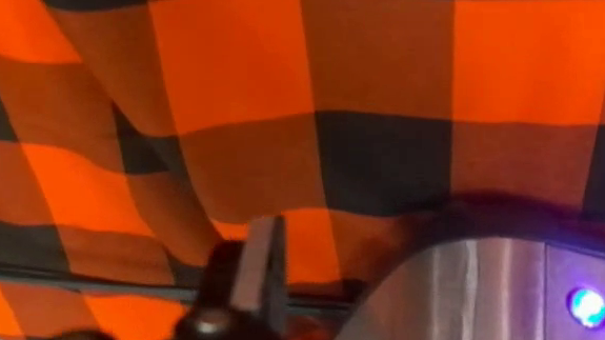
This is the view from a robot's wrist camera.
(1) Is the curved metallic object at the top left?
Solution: No, it's at the bottom right.
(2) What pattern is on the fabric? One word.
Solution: Checkered
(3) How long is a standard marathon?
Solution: About 42.2 kilometers
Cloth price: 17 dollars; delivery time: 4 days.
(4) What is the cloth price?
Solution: The cloth price is 17 dollars.
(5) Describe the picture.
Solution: An orange and black checked cloth fills most of the view, with a blurry dark object at the bottom and a curved silvery object with a glowing light at the lower right.
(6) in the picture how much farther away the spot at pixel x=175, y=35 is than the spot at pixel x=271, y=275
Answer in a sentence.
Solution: The spot at pixel x=175, y=35 sits deeper in the scene than the spot at pixel x=271, y=275, by 6.6cm.
